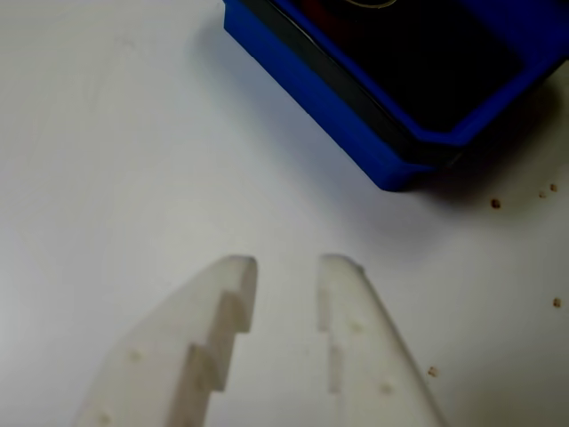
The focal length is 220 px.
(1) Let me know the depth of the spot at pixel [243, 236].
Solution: approx. 225 mm
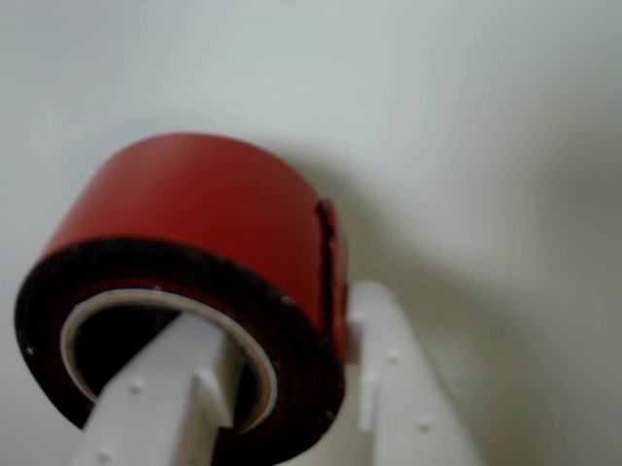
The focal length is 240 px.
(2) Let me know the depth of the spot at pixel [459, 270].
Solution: approx. 135 mm
